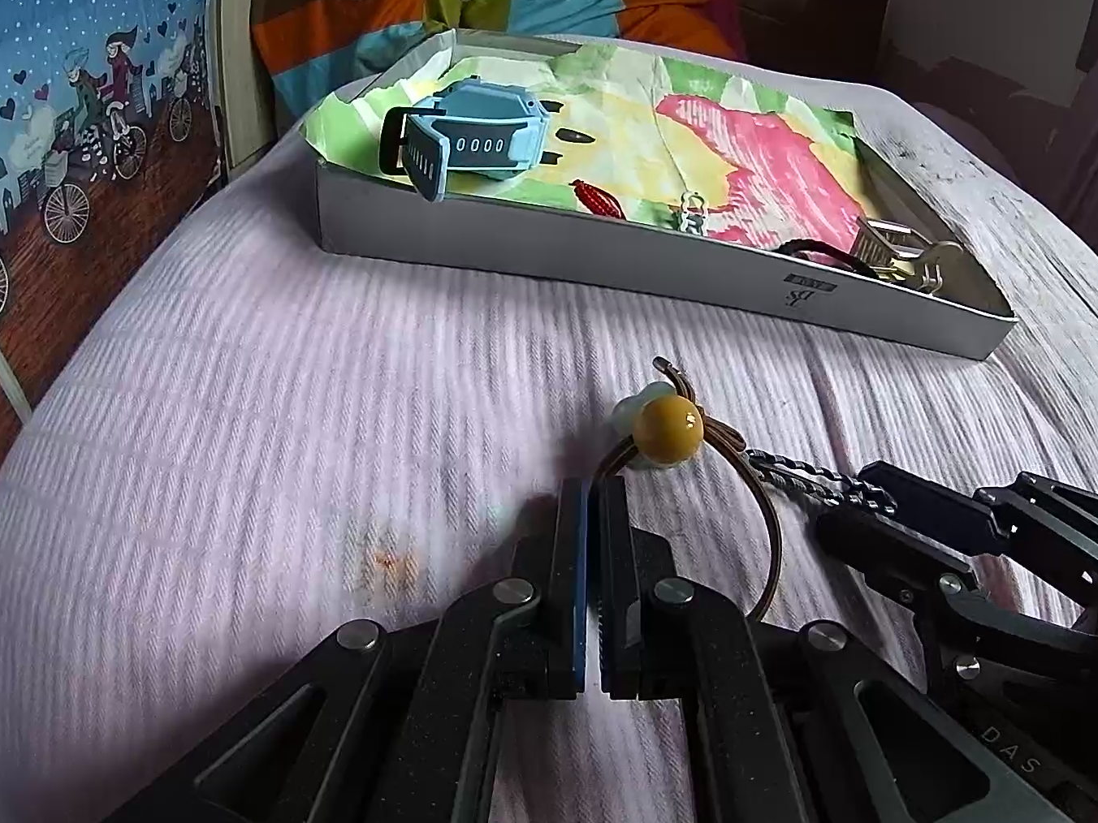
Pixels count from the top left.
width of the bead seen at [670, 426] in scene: 1.8 cm
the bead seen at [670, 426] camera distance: 12.1 cm
